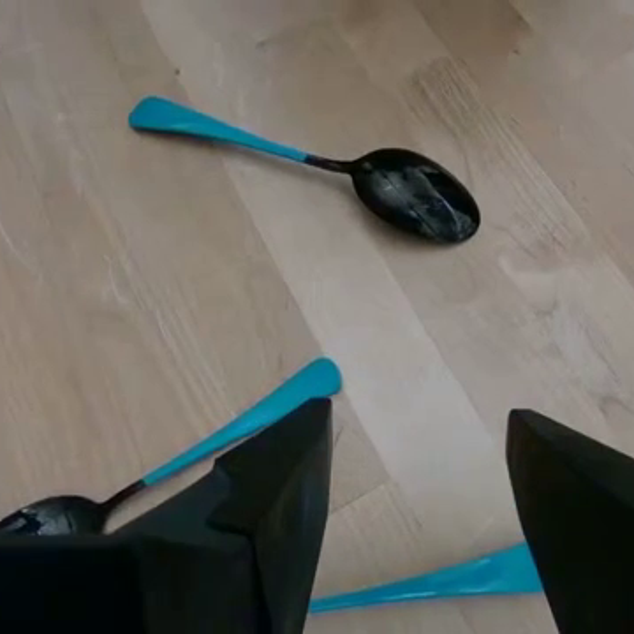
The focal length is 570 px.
After a quarter turn clockwise of the image, which of the slim light-blue handle at pixel (316,372) or the spoon at pixel (409,191) lies closer to the right edge? The spoon
In a mirrored, selfie-style preview of this shot, which way from the slim light-blue handle at pixel (316,372) is the blue handle at pixel (499,573): right or left? Left
If you slide a card upward over the picture from the bottom, which of the spoon at pixel (409,191) or the blue handle at pixel (499,573) disappears sooner? The blue handle
Cropping in from just one edge, from which edge, bottom or top, would the blue handle at pixel (499,573) survive longer than the slim light-blue handle at pixel (316,372)? Top
Does the blue handle at pixel (499,573) sit sideways between the slim light-blue handle at pixel (316,372) and the image's left edge? No
